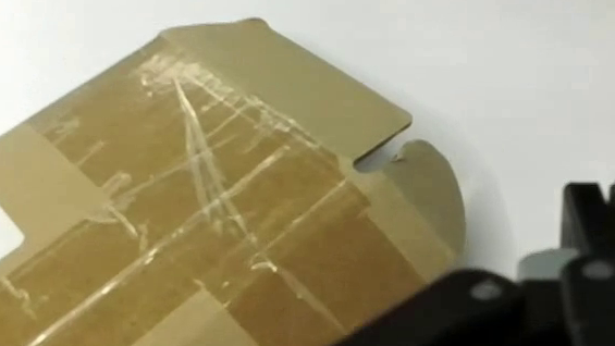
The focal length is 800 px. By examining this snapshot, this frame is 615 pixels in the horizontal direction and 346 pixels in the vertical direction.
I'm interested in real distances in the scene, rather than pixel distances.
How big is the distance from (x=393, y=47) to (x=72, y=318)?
196mm

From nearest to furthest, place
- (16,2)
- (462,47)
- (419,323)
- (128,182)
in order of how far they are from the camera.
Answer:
(419,323)
(128,182)
(462,47)
(16,2)

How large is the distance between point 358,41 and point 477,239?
0.121 meters

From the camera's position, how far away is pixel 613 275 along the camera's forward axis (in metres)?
0.120

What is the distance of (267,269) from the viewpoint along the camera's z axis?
23.0cm

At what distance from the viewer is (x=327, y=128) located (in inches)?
10.42

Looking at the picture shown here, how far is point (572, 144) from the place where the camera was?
32.5cm

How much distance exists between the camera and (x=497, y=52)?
1.181ft

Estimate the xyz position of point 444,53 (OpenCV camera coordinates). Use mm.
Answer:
(63, -55, 365)

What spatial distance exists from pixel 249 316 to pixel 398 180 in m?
0.059

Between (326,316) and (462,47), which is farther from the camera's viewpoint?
(462,47)

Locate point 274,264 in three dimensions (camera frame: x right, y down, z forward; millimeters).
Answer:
(-8, 26, 231)

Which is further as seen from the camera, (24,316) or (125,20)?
(125,20)

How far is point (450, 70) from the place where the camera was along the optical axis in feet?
1.177

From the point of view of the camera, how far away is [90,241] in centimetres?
25.6

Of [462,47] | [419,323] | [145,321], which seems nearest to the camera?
[419,323]

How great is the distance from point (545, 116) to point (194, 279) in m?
0.176

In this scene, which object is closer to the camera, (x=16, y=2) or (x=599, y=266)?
(x=599, y=266)

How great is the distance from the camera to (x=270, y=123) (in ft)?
0.883

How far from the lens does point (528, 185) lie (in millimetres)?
317

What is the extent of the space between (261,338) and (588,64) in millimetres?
207

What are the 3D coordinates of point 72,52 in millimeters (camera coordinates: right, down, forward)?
(-107, -56, 397)

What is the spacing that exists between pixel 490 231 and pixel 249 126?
0.105 metres
